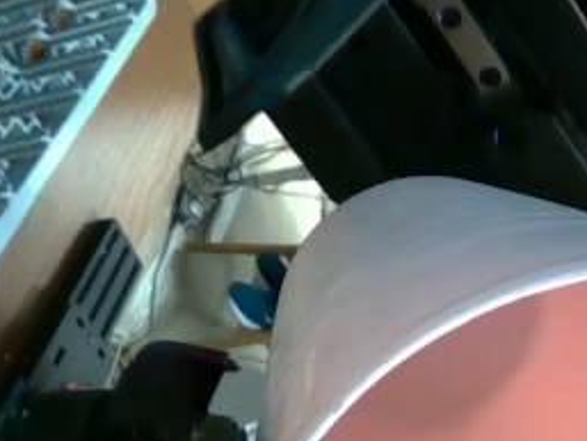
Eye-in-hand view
(1) Estimate how far from the lens the point at (428, 12) is.
Solution: Maybe 19.9 cm.
(2) What's the range from the camera to the point at (256, 403)?
Solution: I'd say 42.3 cm.
(3) Depth estimate for the point at (430, 110), please.
Solution: It's about 20.5 cm away.
(4) More than 39 cm between the camera and the point at (492, 35)?
Solution: no
(5) Note to self: check how much farther the point at (94, 286) is from the camera than the point at (419, 94).
Solution: Around 38.8 cm deeper.
(6) How far is the point at (158, 268) from me, looking through this camera?
Solution: It's 73.3 cm away.
